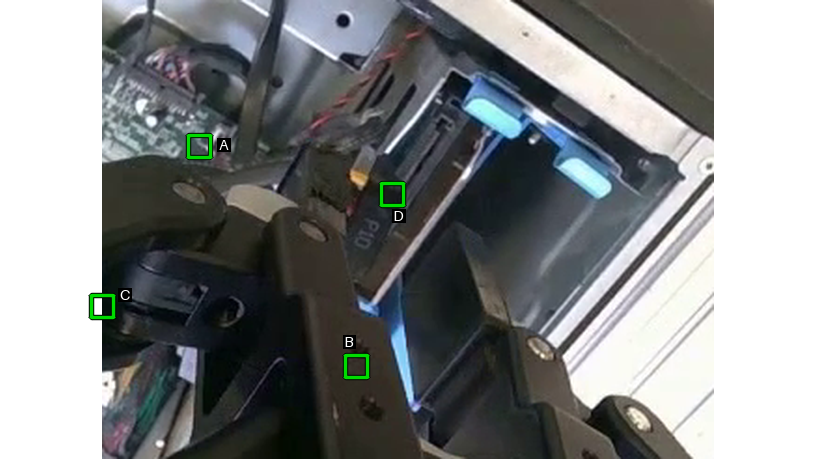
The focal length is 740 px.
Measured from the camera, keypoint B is 8.7 cm away.
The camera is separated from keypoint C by 9.6 cm.
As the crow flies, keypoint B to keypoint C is 3.7 cm.
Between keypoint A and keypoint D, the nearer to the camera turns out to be keypoint D.
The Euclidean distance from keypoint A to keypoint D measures 21.0 cm.
